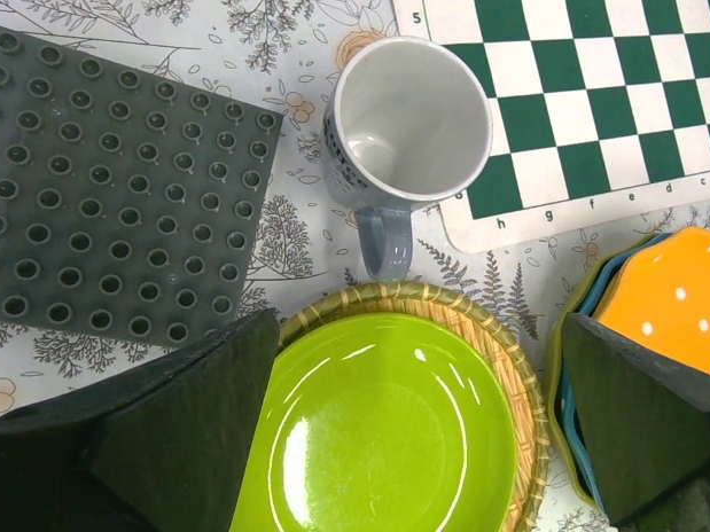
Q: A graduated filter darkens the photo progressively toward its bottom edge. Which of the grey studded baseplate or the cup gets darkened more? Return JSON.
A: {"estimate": "the grey studded baseplate"}
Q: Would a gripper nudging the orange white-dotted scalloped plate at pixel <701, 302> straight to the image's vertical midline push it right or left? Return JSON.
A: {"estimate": "left"}
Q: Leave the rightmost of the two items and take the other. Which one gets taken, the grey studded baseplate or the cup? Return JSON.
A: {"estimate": "the grey studded baseplate"}
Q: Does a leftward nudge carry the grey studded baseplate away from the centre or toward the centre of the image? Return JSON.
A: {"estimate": "away from the centre"}
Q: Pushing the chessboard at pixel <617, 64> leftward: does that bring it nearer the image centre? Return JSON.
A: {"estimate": "yes"}
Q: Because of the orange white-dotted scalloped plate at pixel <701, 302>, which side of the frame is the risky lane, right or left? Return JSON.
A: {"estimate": "right"}
